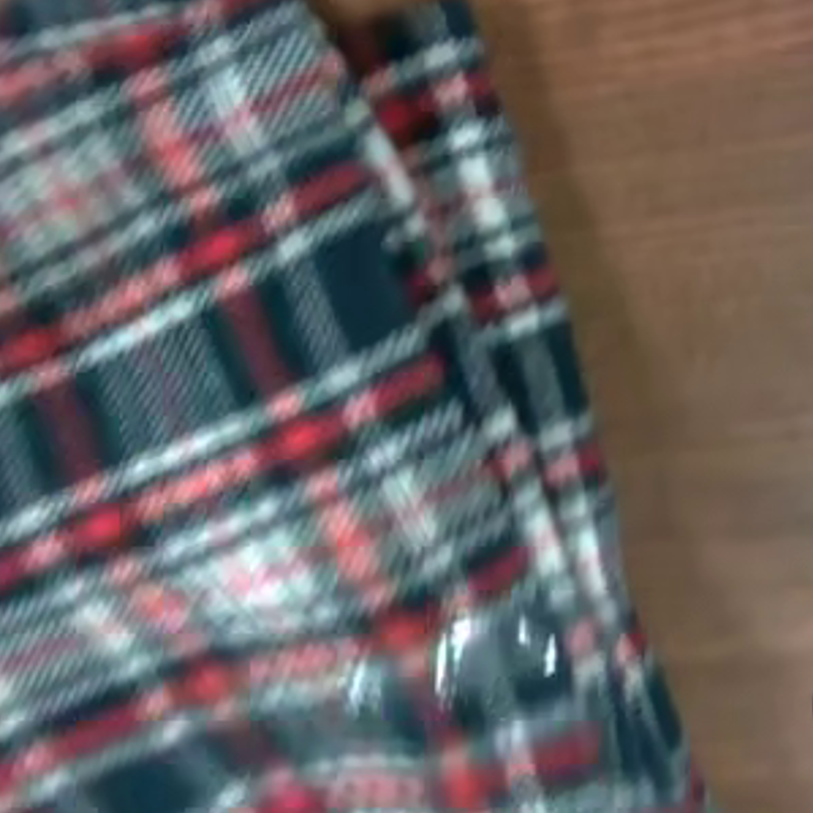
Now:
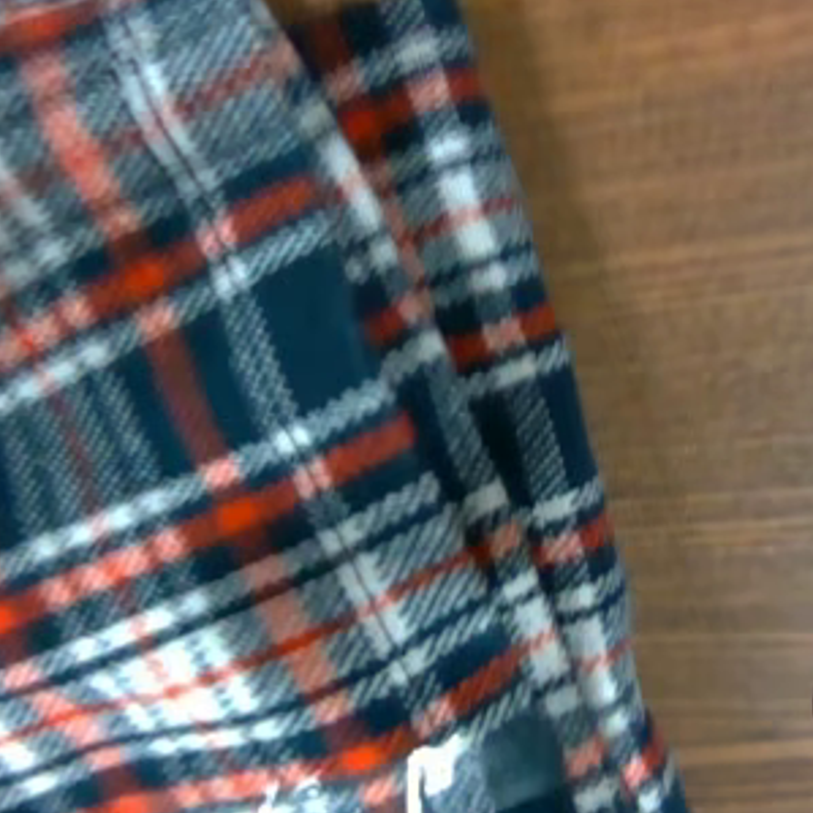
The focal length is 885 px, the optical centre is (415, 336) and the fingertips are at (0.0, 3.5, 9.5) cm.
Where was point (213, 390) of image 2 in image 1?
[279, 338]
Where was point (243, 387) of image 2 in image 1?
[305, 336]
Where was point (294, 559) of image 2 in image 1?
[346, 472]
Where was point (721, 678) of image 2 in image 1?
[694, 576]
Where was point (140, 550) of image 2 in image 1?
[221, 467]
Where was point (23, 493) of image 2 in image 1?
[124, 422]
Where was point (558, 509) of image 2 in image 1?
[559, 435]
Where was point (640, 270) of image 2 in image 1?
[626, 237]
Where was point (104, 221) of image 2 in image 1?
[189, 200]
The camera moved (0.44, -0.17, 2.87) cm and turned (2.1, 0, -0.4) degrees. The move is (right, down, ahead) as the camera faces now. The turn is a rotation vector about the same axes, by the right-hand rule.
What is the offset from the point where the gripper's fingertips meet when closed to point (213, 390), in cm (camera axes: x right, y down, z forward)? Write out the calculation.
In image 1: (279, 338)
Lens distortion: small
Corrected for the turn = (279, 338) rotated by (-2.1, 0, 0.4) degrees = (279, 370)
Shift in x = 279 - 213 = 66 px
Pixels from centre = 279 - 415 = -136 px
Depth = (focal length * move right - pixels from centre * move ahead) / shift = (885 * 0.44 - (-136) * 2.87) / 66 = (389.4 - (-390.32)) / 66 = 779.72 / 66 = 11.8 cm
Right of the camera = (x - centre x) * depth / focal length = (213 - 415) * 11.8 / 885 = -2.7 cm
Down from the camera = (y - centre y) * depth / focal length = (390 - 336) * 11.8 / 885 = 0.7 cm
Offset = (right, down, depth) - fingertips = (-2.7, 0.7, 11.8) - (0.0, 3.5, 9.5) = (-2.7, -2.8, 2.3) cm
If I closed now, would that point be between the fingertips? no
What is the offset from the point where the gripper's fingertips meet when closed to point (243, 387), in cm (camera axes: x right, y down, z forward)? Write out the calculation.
In image 1: (305, 336)
Lens distortion: small
Corrected for the turn = (305, 336) rotated by (-2.1, 0, 0.4) degrees = (305, 368)
Shift in x = 305 - 243 = 62 px
Pixels from centre = 305 - 415 = -110 px
Depth = (focal length * move right - pixels from centre * move ahead) / shift = (885 * 0.44 - (-110) * 2.87) / 62 = (389.4 - (-315.7)) / 62 = 705.1 / 62 = 11.4 cm
Right of the camera = (x - centre x) * depth / focal length = (243 - 415) * 11.4 / 885 = -2.2 cm
Down from the camera = (y - centre y) * depth / focal length = (387 - 336) * 11.4 / 885 = 0.7 cm
Offset = (right, down, depth) - fingertips = (-2.2, 0.7, 11.4) - (0.0, 3.5, 9.5) = (-2.2, -2.8, 1.9) cm
If I closed now, would that point be between the fingertips? no
